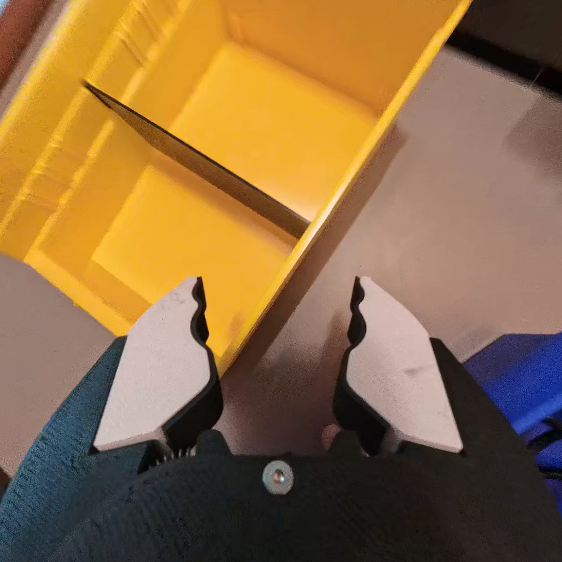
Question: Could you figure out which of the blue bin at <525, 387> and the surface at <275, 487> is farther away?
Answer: blue bin at <525, 387>

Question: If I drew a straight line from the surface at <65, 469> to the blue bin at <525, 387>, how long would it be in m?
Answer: 0.184

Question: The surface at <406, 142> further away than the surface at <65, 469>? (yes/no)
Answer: yes

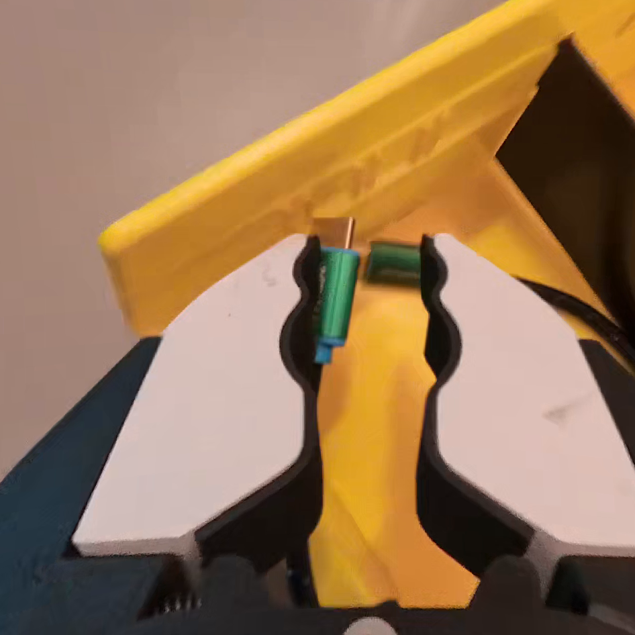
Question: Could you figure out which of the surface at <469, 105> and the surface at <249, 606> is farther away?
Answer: surface at <469, 105>

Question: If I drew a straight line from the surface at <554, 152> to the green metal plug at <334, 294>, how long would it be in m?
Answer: 0.102

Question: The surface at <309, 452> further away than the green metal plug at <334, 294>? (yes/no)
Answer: no

